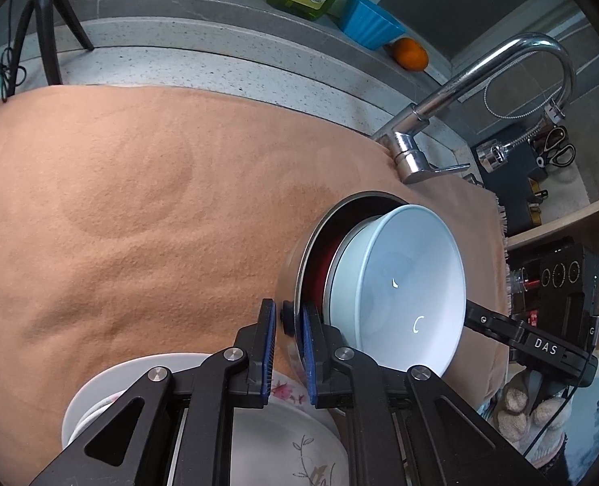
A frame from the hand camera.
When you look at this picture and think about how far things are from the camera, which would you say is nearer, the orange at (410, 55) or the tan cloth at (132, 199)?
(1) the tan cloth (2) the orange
1
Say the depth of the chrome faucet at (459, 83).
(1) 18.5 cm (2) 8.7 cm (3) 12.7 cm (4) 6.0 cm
1
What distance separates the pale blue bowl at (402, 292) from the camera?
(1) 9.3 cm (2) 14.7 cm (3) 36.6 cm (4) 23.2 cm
2
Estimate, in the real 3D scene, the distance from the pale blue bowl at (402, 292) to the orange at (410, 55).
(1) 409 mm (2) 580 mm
1
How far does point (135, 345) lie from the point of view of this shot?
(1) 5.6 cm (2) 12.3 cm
2
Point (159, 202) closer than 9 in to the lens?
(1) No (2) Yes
2
